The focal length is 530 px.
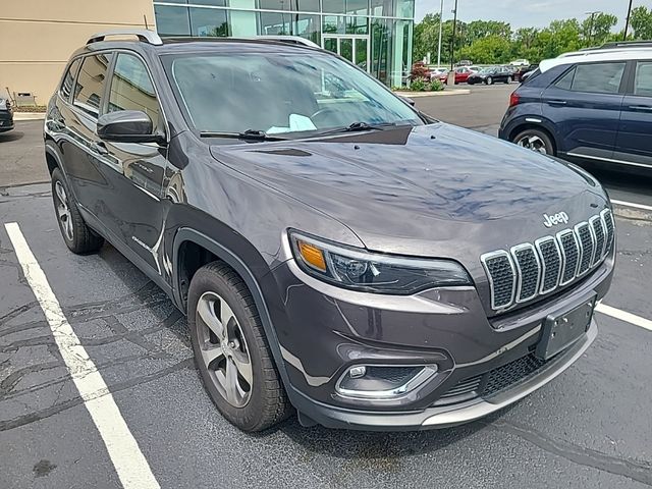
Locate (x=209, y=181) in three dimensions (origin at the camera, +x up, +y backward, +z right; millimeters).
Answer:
(288, -2424, -536)

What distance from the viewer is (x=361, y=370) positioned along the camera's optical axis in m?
1.92

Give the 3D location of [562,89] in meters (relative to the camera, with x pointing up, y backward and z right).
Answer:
(2.14, -7.27, 3.27)

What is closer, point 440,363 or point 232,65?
point 440,363

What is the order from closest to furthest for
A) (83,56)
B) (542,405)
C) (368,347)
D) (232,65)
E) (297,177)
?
1. (368,347)
2. (297,177)
3. (542,405)
4. (232,65)
5. (83,56)

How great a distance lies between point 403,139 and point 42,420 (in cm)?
240

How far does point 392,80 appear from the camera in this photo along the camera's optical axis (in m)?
28.2

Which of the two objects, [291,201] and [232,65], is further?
[232,65]

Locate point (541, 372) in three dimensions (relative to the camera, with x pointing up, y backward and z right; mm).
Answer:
(-557, -2297, 939)

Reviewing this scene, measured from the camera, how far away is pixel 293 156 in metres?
2.53

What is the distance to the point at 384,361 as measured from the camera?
1873mm

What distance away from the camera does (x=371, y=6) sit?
83.1 feet

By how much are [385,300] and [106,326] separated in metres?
2.44

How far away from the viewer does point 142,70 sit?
316 centimetres

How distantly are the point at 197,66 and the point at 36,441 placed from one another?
85.0 inches

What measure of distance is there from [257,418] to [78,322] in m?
1.92

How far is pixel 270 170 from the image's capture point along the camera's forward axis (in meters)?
2.32

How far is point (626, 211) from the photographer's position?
20.0ft

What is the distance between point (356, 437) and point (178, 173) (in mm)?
1549

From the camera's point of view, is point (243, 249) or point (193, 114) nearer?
point (243, 249)

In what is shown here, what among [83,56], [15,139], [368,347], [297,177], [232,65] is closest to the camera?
[368,347]

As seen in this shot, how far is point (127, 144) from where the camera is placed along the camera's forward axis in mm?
3188

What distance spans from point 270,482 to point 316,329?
0.81 meters
